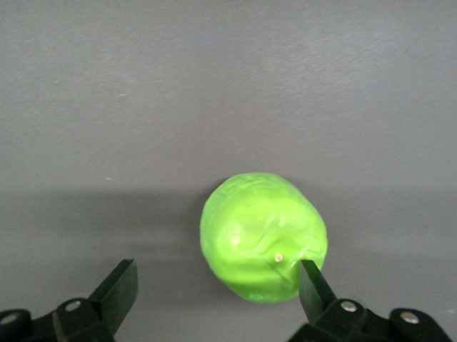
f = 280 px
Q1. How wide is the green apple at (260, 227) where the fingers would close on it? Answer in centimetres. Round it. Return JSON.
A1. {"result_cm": 6}

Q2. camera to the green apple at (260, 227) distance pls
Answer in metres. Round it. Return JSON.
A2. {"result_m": 0.14}

